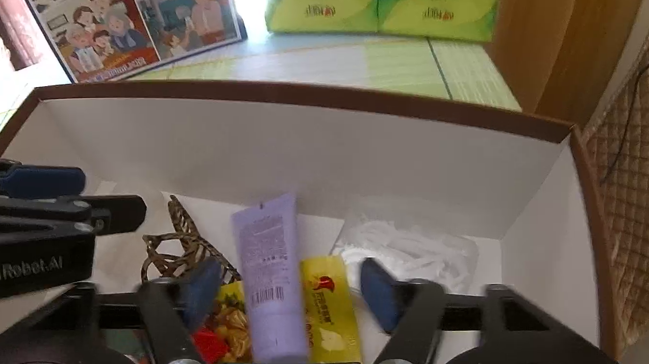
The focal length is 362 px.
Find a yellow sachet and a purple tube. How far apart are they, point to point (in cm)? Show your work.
Yellow sachet: at (330, 308), depth ≈ 19.1 cm
Purple tube: at (272, 279), depth ≈ 19.3 cm
Offset in the image plane ≈ 3.6 cm
Depth offset = 19.3 - 19.1 = 0.2 cm
Total distance = sqrt(offset in the image plane^2 + depth offset^2) = sqrt(3.6^2 + 0.2^2) = 3.6 cm
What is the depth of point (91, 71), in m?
0.373
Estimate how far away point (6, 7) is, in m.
1.008
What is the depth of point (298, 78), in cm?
35.2
